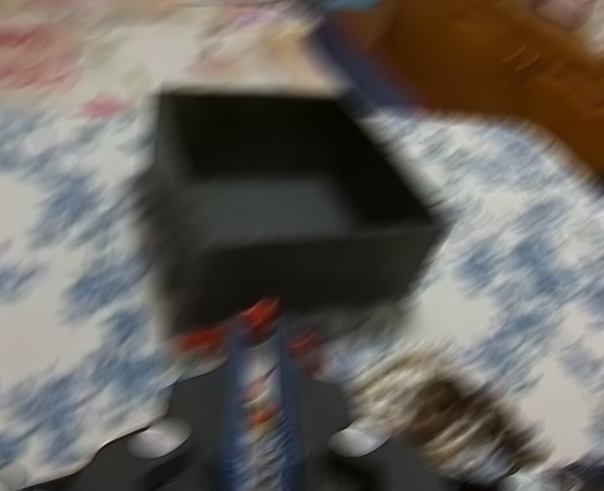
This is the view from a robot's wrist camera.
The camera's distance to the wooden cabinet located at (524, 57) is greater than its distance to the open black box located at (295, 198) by 111 cm.
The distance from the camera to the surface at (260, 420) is 21 cm.
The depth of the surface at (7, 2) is 112 cm.
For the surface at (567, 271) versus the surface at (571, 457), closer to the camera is the surface at (571, 457).
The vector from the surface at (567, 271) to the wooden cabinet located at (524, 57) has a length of 131 cm.
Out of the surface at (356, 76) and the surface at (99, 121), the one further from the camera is the surface at (356, 76).
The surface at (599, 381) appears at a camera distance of 29 cm.
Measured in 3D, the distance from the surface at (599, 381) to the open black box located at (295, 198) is 23 cm.
